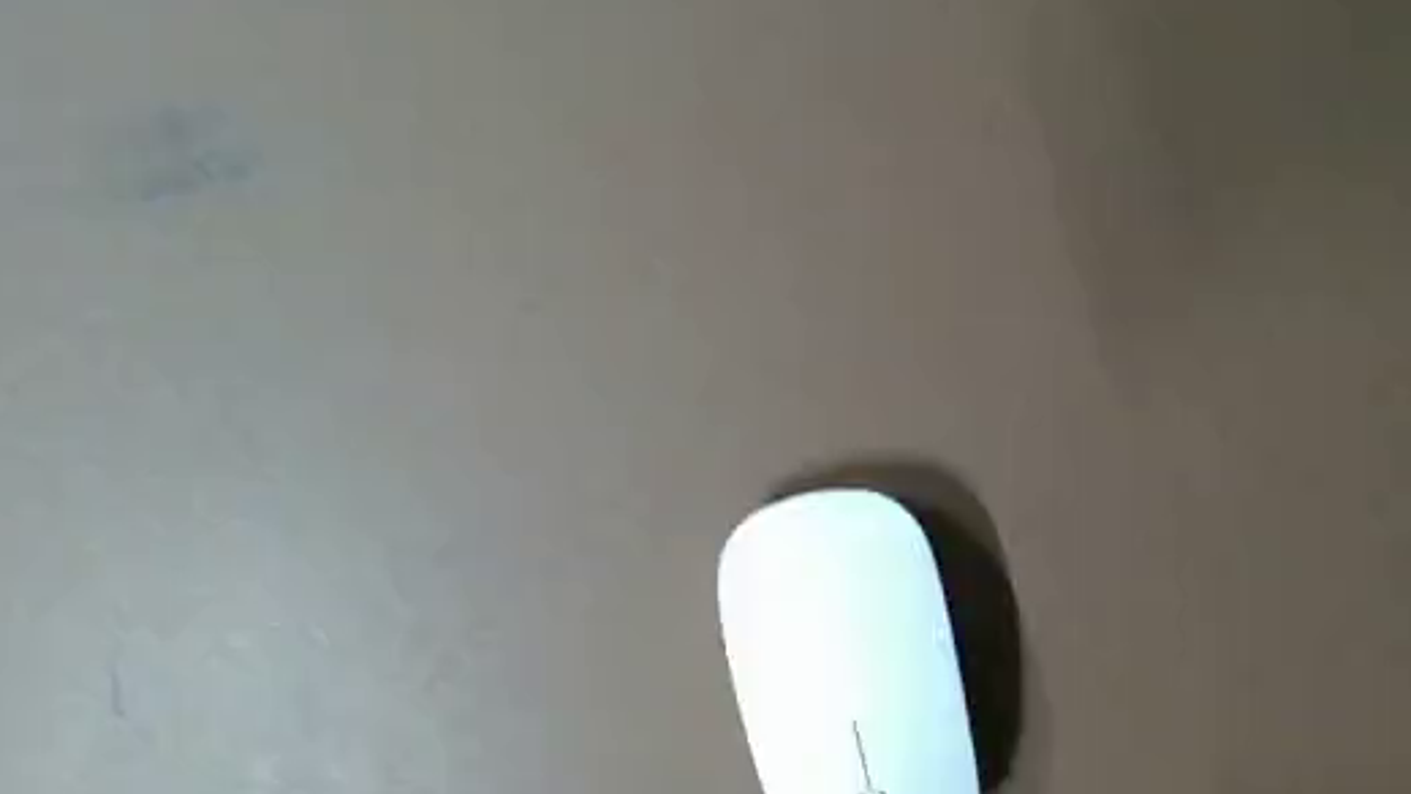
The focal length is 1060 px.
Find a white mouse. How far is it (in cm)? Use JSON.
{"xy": [830, 583], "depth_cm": 26.4}
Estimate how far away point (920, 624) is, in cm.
26.7
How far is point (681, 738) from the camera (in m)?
0.30
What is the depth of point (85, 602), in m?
0.29
